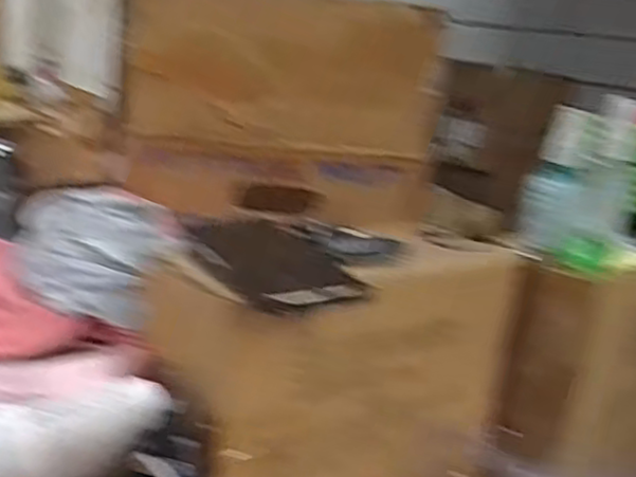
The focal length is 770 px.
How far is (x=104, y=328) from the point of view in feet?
1.99

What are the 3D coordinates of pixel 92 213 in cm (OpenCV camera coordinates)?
(-18.6, -2.1, 63.1)

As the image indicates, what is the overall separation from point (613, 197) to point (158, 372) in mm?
394

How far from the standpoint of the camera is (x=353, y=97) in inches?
31.21

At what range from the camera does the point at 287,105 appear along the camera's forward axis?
0.79 m

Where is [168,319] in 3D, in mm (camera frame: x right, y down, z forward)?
(-110, 60, 561)

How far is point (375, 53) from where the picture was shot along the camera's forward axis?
0.77 m

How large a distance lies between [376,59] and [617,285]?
1.065 ft

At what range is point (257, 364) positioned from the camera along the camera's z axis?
51.4 cm

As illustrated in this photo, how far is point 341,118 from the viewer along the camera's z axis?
31.53 inches

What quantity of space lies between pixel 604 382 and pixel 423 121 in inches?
12.35

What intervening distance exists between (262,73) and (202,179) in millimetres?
126

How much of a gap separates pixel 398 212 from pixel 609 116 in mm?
271

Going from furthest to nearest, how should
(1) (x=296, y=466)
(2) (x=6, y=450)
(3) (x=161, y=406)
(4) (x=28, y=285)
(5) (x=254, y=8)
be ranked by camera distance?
(5) (x=254, y=8)
(4) (x=28, y=285)
(1) (x=296, y=466)
(3) (x=161, y=406)
(2) (x=6, y=450)

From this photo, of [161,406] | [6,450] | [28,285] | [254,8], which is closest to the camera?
[6,450]

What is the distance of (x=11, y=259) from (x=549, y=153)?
0.46 meters

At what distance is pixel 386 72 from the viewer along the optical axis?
781mm

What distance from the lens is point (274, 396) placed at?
0.53 meters

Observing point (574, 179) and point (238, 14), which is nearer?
point (574, 179)

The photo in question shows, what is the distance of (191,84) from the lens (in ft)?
2.52

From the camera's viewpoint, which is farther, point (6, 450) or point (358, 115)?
point (358, 115)

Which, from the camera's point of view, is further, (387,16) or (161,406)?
(387,16)

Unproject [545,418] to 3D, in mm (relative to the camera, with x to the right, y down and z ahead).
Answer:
(195, 155, 660)
